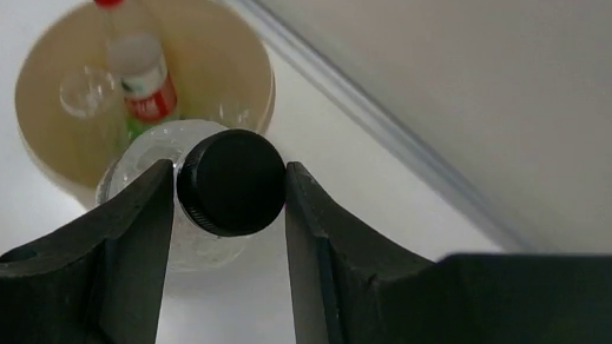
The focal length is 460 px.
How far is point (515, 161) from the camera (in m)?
0.550
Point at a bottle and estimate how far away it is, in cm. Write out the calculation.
Pixel: (136, 59)
Edge pixels: (107, 58), (160, 41)
Apparent size = √((160 - 107)² + (58 - 41)²) = 56 px
Physical size ≈ 6.1 cm
Distance = focal length × physical size / apparent size = 460 × 6.1 / 56 = 50.1 cm
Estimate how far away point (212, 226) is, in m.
0.140
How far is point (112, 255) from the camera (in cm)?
7.7
